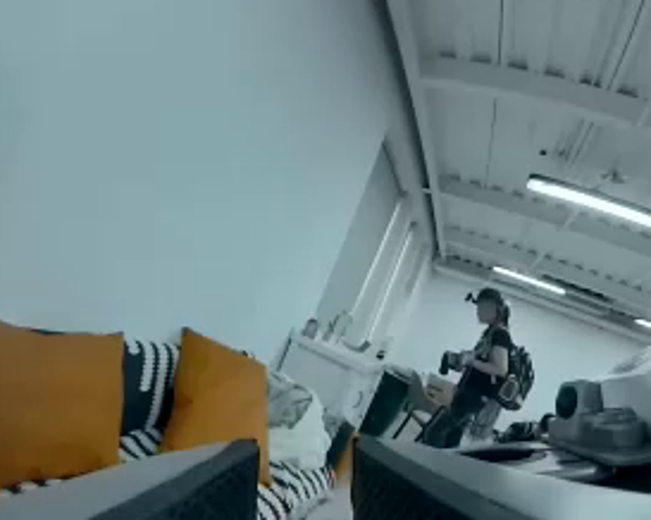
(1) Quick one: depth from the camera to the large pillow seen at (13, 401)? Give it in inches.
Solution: 21.2 inches
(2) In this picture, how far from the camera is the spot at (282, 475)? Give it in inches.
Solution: 43.8 inches
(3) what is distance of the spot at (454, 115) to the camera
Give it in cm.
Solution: 277.6 centimeters
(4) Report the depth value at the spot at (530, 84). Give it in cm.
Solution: 199.6 centimeters
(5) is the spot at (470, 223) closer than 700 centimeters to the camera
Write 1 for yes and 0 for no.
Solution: 1
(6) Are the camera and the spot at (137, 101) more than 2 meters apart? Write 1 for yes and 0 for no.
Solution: 0
